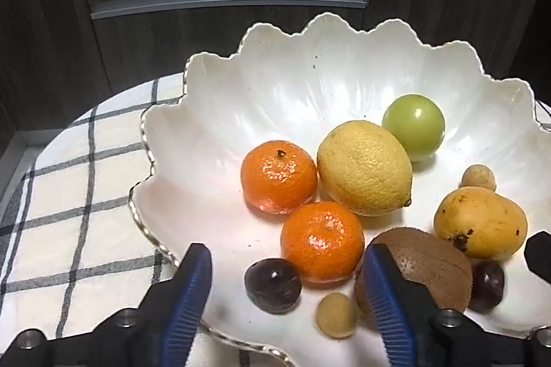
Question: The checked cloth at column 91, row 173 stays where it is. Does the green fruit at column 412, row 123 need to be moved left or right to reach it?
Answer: left

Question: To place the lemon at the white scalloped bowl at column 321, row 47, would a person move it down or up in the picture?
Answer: up

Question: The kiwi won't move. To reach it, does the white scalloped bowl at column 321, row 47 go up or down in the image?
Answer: down

